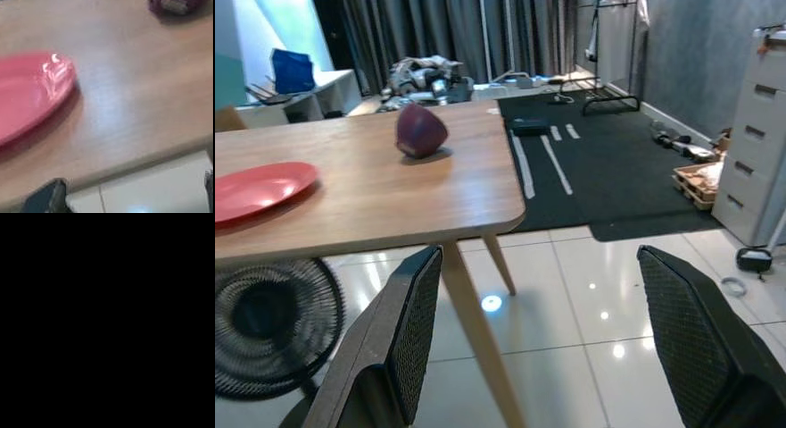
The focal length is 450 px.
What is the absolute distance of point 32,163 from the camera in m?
0.36

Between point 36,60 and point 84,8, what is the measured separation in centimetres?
19.8

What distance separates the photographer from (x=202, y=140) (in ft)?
1.06

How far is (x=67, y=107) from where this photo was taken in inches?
16.68

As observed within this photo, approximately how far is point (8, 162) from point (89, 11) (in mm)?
348

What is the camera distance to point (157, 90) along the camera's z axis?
40.4cm

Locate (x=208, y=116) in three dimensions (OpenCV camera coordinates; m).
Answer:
(0.078, 0.008, 0.349)

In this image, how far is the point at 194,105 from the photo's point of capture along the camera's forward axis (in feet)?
1.20

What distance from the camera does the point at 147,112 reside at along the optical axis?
1.246ft

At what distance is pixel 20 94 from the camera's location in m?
0.47

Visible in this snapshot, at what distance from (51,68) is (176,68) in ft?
0.47

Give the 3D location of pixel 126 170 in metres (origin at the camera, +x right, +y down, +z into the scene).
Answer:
(0.014, 0.046, 0.323)

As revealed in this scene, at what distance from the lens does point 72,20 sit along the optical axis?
2.134 ft

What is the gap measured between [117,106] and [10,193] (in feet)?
0.41

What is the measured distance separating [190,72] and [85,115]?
4.10 inches

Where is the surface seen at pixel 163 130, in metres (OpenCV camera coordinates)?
(0.044, 0.019, 0.348)

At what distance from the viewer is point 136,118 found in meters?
0.38
